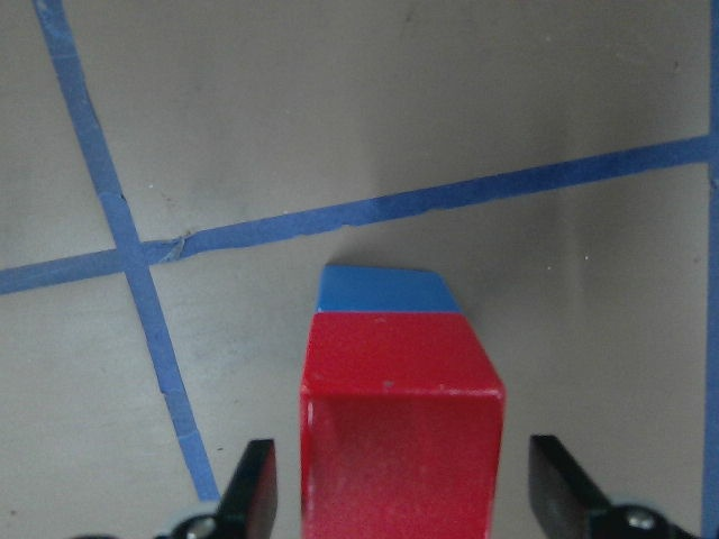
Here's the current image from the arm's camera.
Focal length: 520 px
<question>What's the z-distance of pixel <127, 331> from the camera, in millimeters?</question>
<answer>219 millimeters.</answer>
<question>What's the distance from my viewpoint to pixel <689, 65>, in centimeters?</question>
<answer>19.4 centimeters.</answer>
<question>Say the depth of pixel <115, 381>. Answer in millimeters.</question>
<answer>225 millimeters.</answer>
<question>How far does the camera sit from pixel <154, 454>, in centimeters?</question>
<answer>23.6 centimeters.</answer>
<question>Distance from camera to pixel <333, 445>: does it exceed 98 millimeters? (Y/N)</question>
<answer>Y.</answer>
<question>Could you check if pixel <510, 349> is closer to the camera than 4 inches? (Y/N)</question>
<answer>N.</answer>
